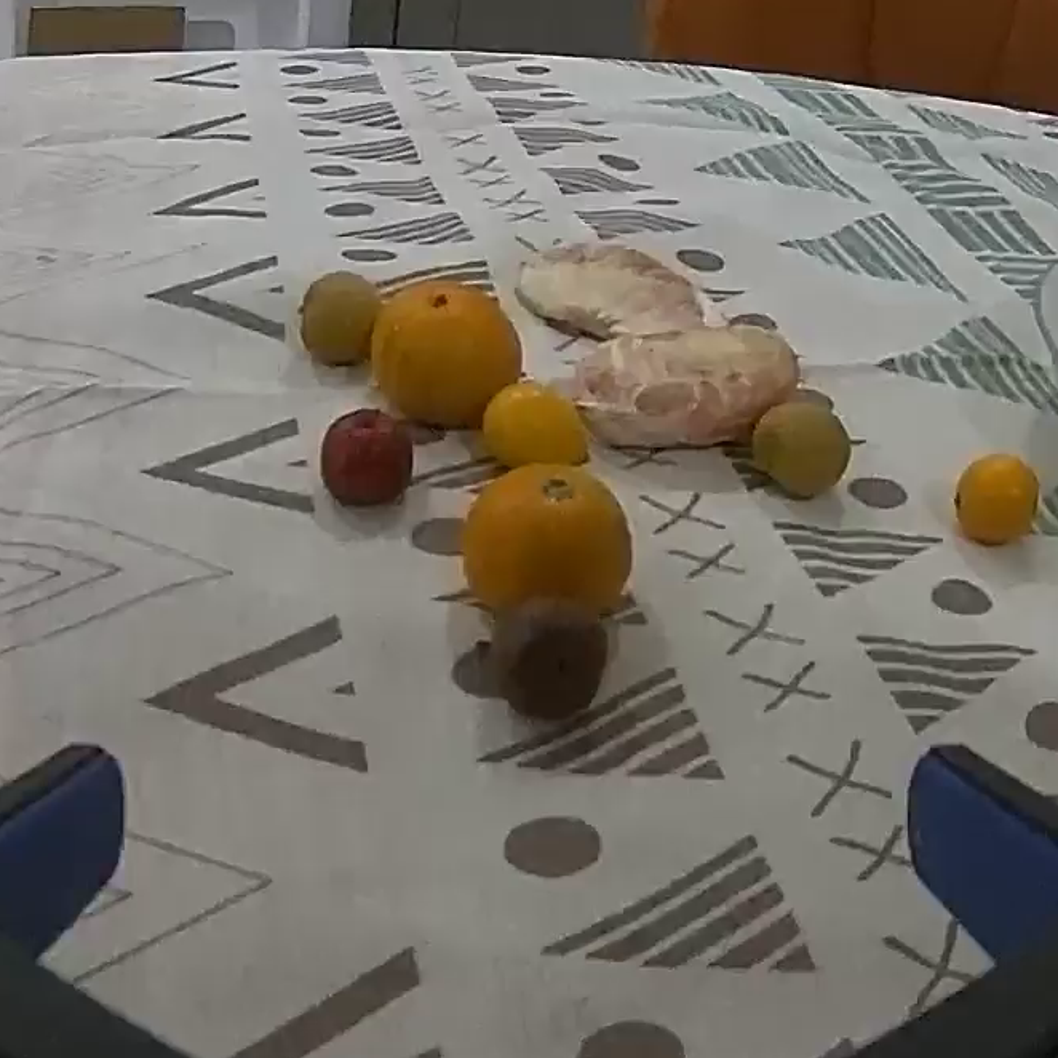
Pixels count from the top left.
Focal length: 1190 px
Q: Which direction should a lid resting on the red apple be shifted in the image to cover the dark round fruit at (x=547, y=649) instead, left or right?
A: right
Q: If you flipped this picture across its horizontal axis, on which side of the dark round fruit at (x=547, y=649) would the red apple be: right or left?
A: left
